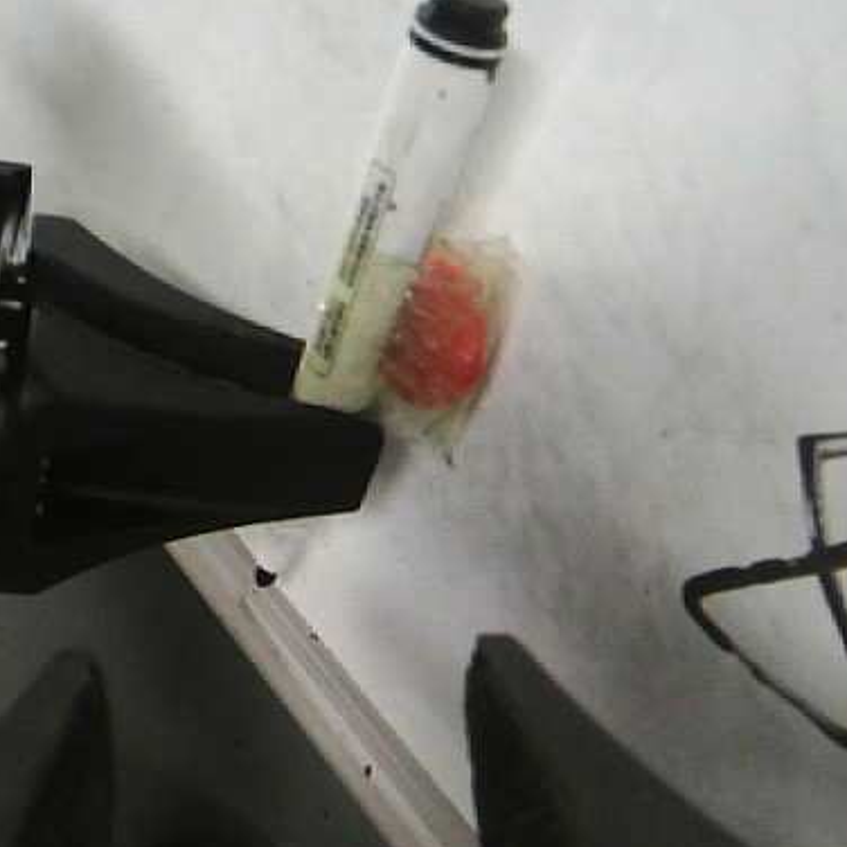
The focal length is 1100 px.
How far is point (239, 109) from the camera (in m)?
0.253
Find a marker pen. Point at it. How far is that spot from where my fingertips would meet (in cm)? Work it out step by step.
Where the fingertips would meet: pixel (285, 722), depth ≈ 11.7 cm
Marker pen: pixel (453, 52), depth ≈ 17.8 cm
Forward = object depth − fingertip depth = 17.8 − 11.7 = 6.1 cm
Right of the fingertips ≈ 2.7 cm
Down from the fingertips ≈ -9.1 cm
Distance = √(forward² + right² + down²) = √(6.1² + 2.7² + (-9.1)²) = 11.3 cm
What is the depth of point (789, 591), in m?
0.180
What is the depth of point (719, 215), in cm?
17.8
